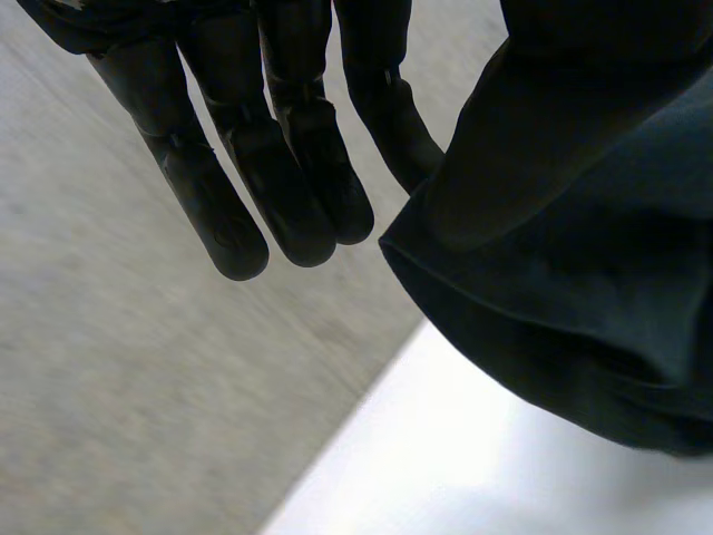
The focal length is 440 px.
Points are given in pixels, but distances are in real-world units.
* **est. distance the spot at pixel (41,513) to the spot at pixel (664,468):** 23.2 inches
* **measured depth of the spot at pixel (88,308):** 20.4 inches
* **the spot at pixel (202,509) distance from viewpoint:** 21.3 inches
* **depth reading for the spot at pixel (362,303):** 26.3 inches
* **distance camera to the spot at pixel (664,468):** 10.3 inches
